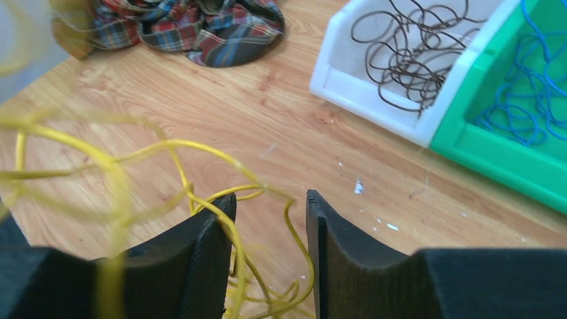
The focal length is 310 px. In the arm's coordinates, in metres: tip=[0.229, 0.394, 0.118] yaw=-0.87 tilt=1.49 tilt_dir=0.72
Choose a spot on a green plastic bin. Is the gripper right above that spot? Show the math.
Green plastic bin: pixel (544, 170)
Going straight down, the gripper lands at: (302, 264)
Error right in the image ≈ 0.166 m
Error up in the image ≈ 0.039 m
Image right, in the arm's axes = (cos(yaw), sin(yaw)) = (cos(-0.87), sin(-0.87)) = (0.645, -0.764)
Image up, in the arm's axes = (-sin(yaw), cos(yaw)) = (0.764, 0.645)
Move = error right · image right + error up · image up = 0.166 · (0.645, -0.764) + 0.039 · (0.764, 0.645) = (0.137, -0.102) m
New position = tip + move = (0.229, 0.394) + (0.137, -0.102) = (0.366, 0.292) m
Distance to move = √(0.137² + (-0.102)²) = 0.171 m
Lined up (within 0.02 m)? 0.171 ≥ 0.02, so no
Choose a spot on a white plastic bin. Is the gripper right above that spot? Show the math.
White plastic bin: pixel (342, 84)
Going straight down, the gripper lands at: (302, 264)
Error right in the image ≈ 0.047 m
Error up in the image ≈ 0.142 m
Image right, in the arm's axes = (cos(yaw), sin(yaw)) = (cos(-0.87), sin(-0.87)) = (0.645, -0.764)
Image up, in the arm's axes = (-sin(yaw), cos(yaw)) = (0.764, 0.645)
Move = error right · image right + error up · image up = 0.047 · (0.645, -0.764) + 0.142 · (0.764, 0.645) = (0.139, 0.056) m
New position = tip + move = (0.229, 0.394) + (0.139, 0.056) = (0.368, 0.450) m
Distance to move = √(0.139² + 0.056²) = 0.150 m
Lined up (within 0.02 m)? 0.150 ≥ 0.02, so no
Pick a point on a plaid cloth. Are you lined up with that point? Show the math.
Plaid cloth: pixel (220, 24)
Going straight down, the gripper lands at: (302, 264)
Error right in the image ≈ -0.093 m
Error up in the image ≈ 0.299 m
Image right, in the arm's axes = (cos(yaw), sin(yaw)) = (cos(-0.87), sin(-0.87)) = (0.645, -0.764)
Image up, in the arm's axes = (-sin(yaw), cos(yaw)) = (0.764, 0.645)
Move = error right · image right + error up · image up = -0.093 · (0.645, -0.764) + 0.299 · (0.764, 0.645) = (0.168, 0.264) m
New position = tip + move = (0.229, 0.394) + (0.168, 0.264) = (0.397, 0.658) m
Distance to move = √(0.168² + 0.264²) = 0.313 m
Lined up (within 0.02 m)? 0.313 ≥ 0.02, so no
